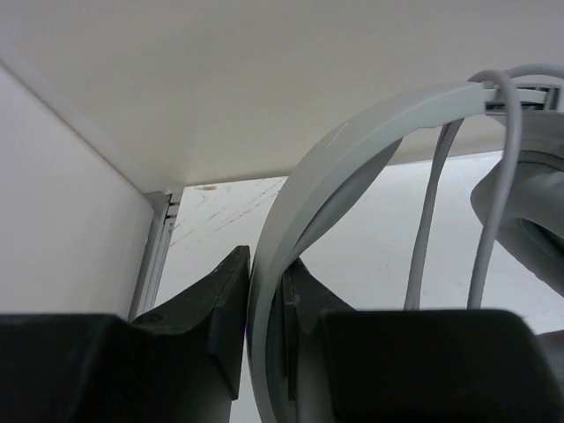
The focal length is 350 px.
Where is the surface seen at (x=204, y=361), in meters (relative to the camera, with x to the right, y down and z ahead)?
(-0.013, 0.023, 0.055)

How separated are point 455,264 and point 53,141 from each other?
615 millimetres

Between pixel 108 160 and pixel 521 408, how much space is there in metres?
0.692

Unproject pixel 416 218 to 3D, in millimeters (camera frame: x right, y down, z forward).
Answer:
(194, 4, 505)

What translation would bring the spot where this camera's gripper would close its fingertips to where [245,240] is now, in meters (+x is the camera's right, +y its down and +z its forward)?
(-0.059, 0.023, 0.425)

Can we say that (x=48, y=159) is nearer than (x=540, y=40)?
No

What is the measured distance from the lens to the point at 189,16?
0.377m

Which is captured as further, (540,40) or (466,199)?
(466,199)

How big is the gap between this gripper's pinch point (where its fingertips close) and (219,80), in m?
0.368

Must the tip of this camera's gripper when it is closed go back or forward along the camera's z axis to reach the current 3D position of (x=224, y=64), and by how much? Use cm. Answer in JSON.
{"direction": "forward", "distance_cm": 28.0}

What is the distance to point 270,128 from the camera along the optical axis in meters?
0.521

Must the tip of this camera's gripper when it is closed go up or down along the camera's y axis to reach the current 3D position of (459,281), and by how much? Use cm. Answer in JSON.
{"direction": "down", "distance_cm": 6.9}

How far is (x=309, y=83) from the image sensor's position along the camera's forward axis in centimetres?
44.5

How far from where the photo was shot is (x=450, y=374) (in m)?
0.030

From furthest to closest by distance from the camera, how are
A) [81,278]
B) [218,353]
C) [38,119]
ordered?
[81,278] → [38,119] → [218,353]

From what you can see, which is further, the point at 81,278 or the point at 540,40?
the point at 81,278

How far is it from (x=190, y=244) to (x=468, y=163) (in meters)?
0.471

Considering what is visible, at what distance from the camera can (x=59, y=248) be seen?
516mm

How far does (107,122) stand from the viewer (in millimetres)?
535

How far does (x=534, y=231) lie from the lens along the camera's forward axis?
157mm

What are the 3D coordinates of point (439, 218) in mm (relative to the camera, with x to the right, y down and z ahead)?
(224, 2, 496)

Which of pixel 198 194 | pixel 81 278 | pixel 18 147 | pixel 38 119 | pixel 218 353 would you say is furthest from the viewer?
pixel 198 194

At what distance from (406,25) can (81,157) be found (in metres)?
0.526

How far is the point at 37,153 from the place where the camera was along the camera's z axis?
1.632 ft

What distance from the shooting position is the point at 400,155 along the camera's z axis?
55.7 centimetres

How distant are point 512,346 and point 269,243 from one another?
86mm

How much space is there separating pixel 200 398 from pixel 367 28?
1.347ft
